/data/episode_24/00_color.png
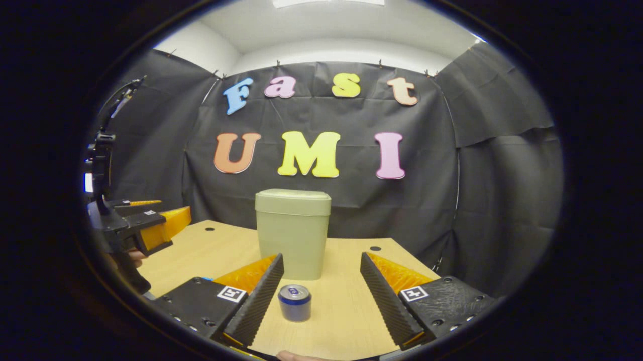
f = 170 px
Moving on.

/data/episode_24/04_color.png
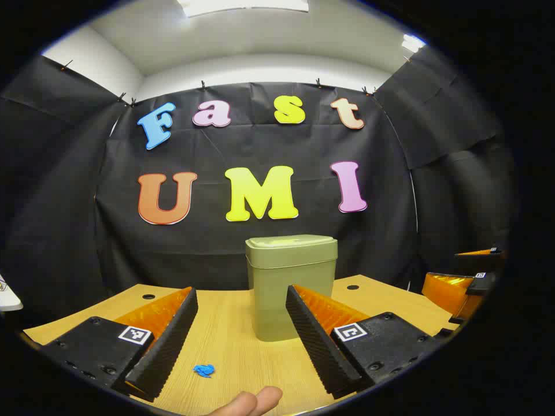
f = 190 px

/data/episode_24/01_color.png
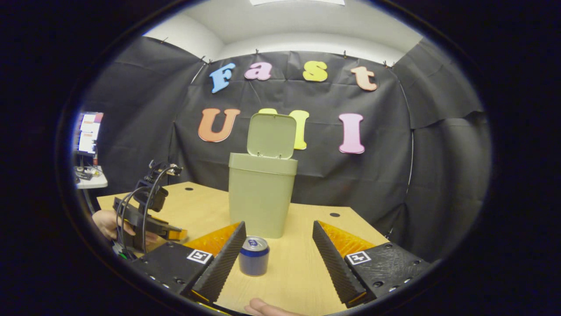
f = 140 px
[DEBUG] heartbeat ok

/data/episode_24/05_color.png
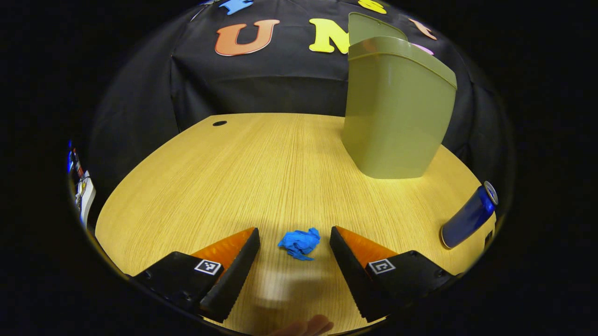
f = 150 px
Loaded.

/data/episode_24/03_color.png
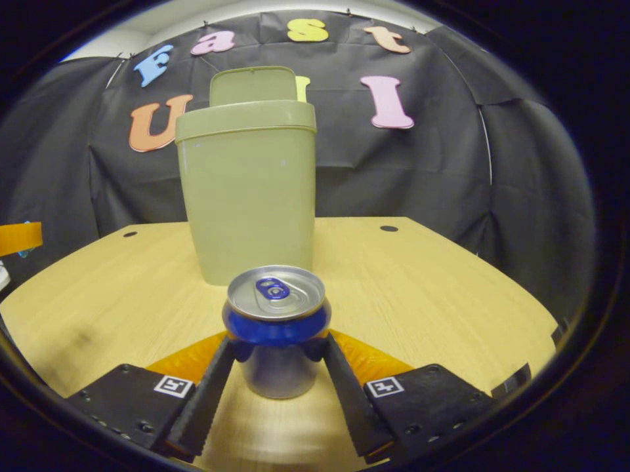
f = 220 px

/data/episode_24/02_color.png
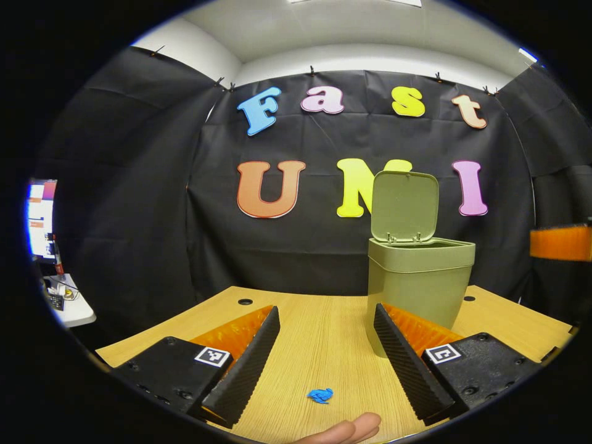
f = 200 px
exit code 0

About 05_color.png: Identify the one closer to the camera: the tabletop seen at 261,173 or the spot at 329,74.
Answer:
The tabletop seen at 261,173
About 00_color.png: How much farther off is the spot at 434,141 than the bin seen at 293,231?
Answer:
38.7 centimetres
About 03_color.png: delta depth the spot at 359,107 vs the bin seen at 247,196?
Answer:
36.9 centimetres
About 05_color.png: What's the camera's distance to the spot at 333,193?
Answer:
20.4 centimetres
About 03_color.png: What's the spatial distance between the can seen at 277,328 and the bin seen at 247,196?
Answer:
21.5 centimetres
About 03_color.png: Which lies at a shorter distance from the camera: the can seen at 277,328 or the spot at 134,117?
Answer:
The can seen at 277,328
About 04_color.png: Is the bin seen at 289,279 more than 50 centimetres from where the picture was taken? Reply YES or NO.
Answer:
NO
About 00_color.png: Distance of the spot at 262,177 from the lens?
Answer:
89.7 centimetres
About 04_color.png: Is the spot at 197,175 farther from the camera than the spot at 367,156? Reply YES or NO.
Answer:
NO
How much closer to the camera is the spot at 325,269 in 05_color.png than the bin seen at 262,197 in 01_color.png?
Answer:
26.8 centimetres
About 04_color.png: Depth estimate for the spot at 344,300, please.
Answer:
52.0 centimetres
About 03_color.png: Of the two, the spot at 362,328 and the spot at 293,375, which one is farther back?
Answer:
The spot at 362,328
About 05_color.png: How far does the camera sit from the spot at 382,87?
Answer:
14.7 centimetres
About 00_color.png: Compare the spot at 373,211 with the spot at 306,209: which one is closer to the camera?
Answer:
The spot at 306,209
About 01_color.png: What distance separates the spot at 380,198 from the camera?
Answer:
72.8 centimetres
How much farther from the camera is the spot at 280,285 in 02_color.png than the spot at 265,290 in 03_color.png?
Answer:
67.1 centimetres
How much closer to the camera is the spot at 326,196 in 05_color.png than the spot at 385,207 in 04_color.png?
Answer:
67.4 centimetres
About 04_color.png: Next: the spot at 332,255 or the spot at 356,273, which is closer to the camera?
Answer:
The spot at 332,255
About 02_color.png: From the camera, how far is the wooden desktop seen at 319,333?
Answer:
40.0 centimetres
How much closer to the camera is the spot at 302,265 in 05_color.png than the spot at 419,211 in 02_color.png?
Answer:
28.3 centimetres
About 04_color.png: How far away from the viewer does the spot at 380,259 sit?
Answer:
83.5 centimetres
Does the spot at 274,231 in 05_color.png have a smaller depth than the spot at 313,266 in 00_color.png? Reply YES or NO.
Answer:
YES
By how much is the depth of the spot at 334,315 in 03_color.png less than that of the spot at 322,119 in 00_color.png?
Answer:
67.1 centimetres
